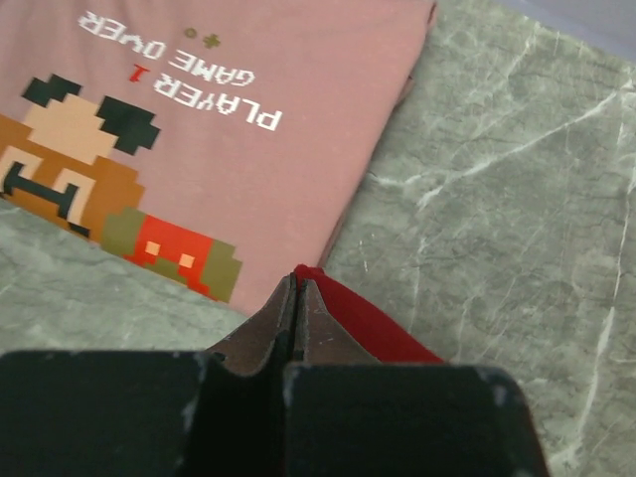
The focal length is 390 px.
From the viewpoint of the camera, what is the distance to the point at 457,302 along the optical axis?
25.1 centimetres

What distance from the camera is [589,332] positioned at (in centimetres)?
24.9

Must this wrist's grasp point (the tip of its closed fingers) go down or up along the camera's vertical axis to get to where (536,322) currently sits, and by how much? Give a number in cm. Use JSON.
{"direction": "down", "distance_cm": 3.5}

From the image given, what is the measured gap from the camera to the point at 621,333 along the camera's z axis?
249 millimetres

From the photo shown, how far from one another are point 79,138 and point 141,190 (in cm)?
4.8

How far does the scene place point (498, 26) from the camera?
275 millimetres

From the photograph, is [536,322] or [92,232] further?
[536,322]

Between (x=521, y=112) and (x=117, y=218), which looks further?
(x=521, y=112)

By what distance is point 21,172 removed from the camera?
219mm

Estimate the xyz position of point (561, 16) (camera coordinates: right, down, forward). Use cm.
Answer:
(17.1, -15.7, 26.9)

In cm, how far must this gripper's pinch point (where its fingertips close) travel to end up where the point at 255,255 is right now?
8.1

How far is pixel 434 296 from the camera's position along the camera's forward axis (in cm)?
25.2

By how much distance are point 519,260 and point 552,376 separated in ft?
0.25

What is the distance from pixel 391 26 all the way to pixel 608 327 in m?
0.24

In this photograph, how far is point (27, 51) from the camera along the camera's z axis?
0.23 m

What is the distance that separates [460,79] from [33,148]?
0.900ft

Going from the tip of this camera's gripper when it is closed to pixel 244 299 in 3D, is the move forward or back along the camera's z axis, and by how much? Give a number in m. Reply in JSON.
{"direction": "forward", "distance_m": 0.079}

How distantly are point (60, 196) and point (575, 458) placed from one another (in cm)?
34.7

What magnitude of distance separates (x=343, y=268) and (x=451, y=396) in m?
0.22

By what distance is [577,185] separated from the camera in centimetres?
26.1

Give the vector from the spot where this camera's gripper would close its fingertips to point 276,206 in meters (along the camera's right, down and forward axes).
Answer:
(-0.017, -0.038, 0.075)

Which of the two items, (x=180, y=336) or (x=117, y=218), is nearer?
(x=117, y=218)

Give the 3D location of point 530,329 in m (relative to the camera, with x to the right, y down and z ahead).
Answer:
(0.138, 0.057, 0.249)

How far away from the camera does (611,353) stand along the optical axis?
0.25m

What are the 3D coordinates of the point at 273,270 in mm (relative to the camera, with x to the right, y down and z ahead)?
(-25, 17, 225)
